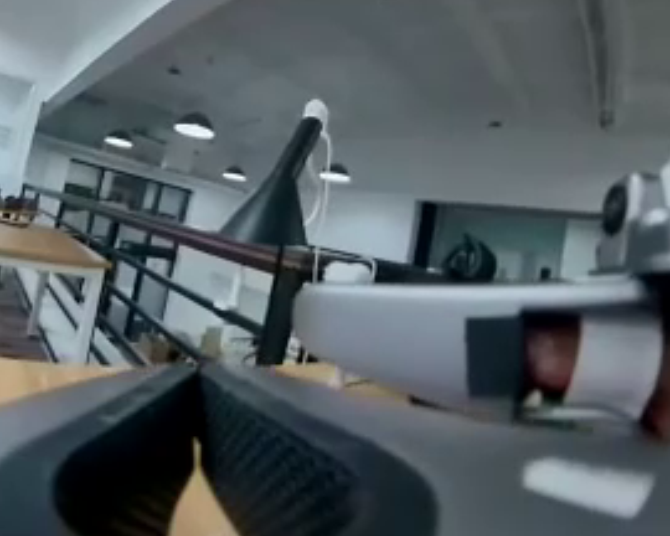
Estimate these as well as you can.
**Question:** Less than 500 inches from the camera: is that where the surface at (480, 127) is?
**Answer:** yep

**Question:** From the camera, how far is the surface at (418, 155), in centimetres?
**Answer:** around 586.7 centimetres

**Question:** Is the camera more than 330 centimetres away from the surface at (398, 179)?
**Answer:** yep

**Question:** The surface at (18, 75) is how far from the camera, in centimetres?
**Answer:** around 284.4 centimetres

